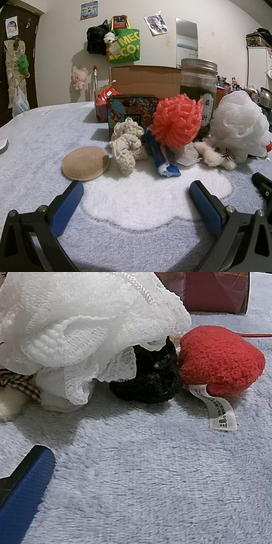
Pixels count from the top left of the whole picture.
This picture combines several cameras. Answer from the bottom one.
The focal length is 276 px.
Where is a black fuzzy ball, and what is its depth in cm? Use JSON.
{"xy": [147, 374], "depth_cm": 13.0}
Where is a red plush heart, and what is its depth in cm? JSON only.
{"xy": [221, 361], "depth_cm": 12.8}
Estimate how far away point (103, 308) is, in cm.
9.1
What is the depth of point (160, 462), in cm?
10.9
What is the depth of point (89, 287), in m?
0.088
